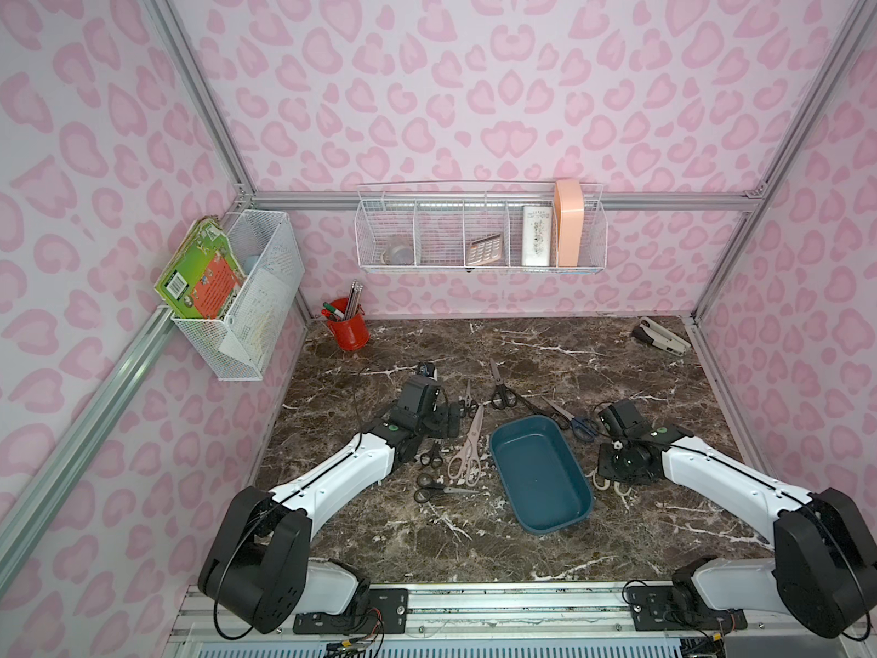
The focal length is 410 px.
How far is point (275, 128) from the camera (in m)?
0.86
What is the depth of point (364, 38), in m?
0.76
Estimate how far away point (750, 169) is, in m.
0.94
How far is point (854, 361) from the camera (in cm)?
77.1
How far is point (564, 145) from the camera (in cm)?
90.3
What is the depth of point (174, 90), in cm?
75.2
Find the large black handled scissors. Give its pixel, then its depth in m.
(503, 397), 1.047 m
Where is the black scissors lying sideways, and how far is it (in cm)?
(422, 494), 89.1 cm
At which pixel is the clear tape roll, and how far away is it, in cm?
(396, 254), 94.7 cm
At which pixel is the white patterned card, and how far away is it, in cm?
(536, 222), 93.5 cm
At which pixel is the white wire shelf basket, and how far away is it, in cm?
(509, 227), 90.4 cm
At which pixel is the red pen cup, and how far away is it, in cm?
(352, 332), 113.4 cm
